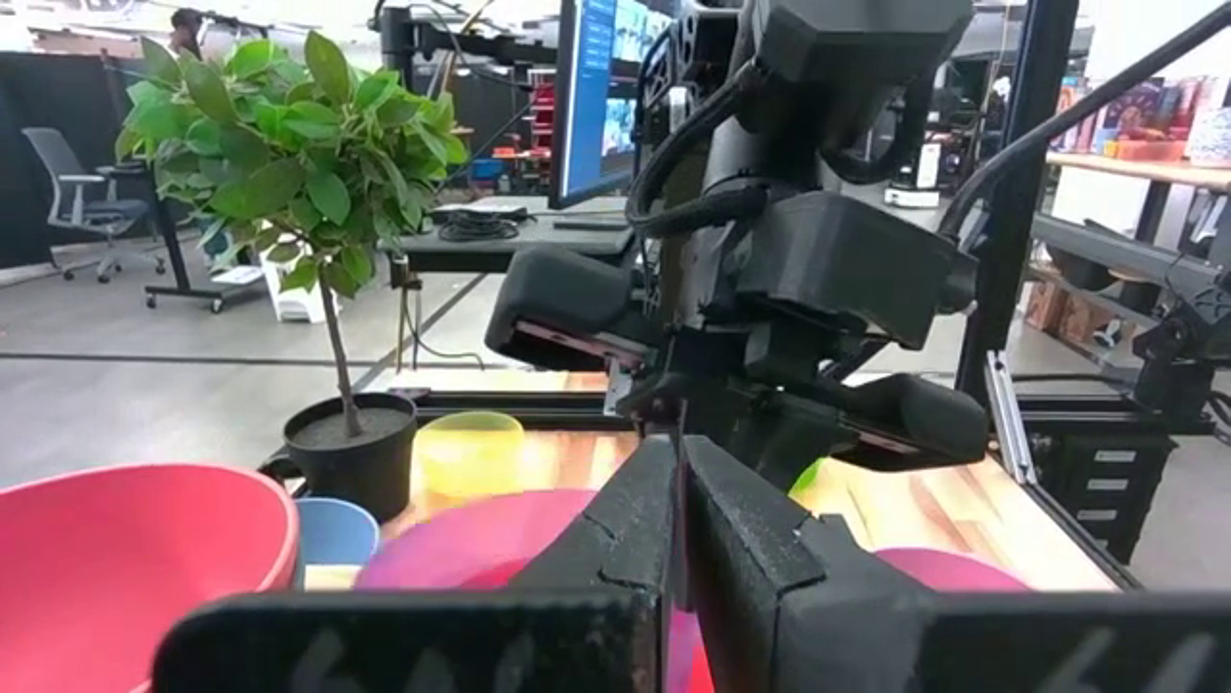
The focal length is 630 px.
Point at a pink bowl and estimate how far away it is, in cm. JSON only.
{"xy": [135, 541], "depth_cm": 26.0}
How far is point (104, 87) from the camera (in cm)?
416.2
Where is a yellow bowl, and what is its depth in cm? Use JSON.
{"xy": [468, 445], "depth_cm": 71.6}
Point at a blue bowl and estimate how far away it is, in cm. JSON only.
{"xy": [339, 530], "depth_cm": 50.0}
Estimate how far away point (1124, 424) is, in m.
0.72
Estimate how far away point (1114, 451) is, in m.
0.73
